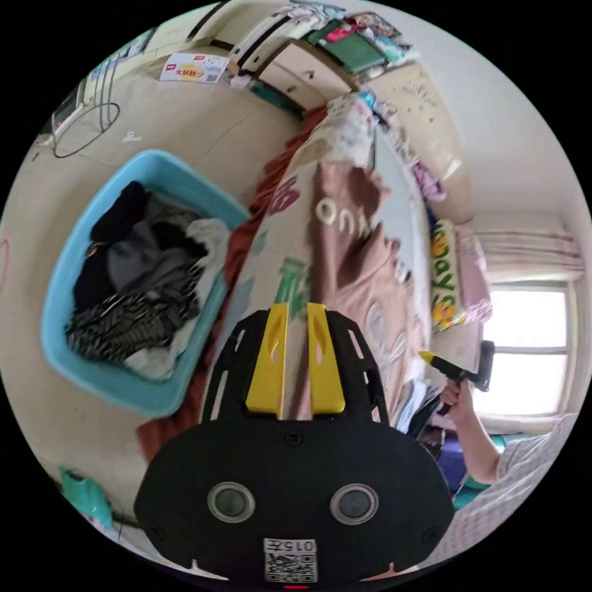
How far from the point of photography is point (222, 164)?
0.560 meters

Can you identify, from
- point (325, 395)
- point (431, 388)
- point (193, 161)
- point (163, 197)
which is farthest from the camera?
point (431, 388)

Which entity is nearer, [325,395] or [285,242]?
[325,395]

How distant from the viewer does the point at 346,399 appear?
0.207 feet

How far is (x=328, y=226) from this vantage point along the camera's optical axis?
0.293 metres

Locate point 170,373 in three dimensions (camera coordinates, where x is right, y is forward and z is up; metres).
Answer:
(-0.303, 0.323, -0.172)

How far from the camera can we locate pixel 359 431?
0.046 m

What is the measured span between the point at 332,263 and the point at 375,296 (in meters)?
0.175

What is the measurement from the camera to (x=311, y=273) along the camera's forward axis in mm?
270

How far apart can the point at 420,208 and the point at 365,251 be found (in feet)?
4.209

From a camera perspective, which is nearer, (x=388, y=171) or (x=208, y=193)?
(x=208, y=193)

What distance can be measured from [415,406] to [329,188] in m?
1.082

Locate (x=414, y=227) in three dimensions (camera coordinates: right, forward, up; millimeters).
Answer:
(683, 820, 431)

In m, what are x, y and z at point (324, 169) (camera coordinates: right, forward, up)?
(0.057, 0.312, 0.289)

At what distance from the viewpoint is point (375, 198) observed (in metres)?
0.354

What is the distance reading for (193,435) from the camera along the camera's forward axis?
4.3cm

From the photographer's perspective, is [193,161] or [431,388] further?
[431,388]

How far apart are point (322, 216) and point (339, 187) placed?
0.368 feet

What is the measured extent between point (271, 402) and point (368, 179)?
49.6 cm

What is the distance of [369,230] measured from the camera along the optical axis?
35.7cm

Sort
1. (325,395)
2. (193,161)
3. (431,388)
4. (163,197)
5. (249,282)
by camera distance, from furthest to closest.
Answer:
(431,388) > (193,161) > (163,197) > (249,282) > (325,395)

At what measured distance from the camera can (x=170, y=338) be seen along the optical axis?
34.8cm

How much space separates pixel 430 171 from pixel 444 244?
29.16 inches
